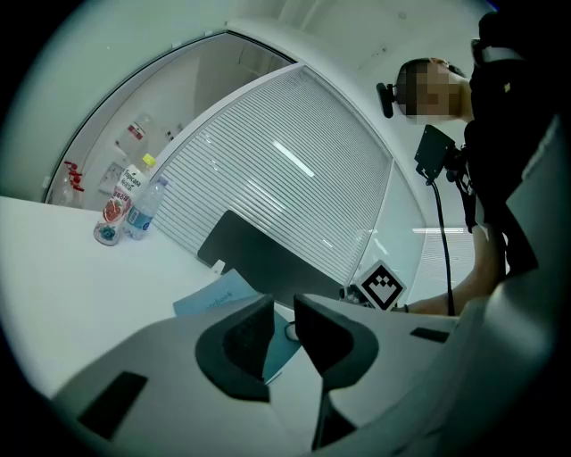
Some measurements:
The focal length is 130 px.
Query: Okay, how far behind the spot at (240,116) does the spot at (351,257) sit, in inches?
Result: 9.2 inches
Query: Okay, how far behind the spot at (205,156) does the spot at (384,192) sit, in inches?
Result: 17.5 inches
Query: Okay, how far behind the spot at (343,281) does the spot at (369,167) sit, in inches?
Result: 5.6 inches
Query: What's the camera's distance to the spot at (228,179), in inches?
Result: 22.9 inches
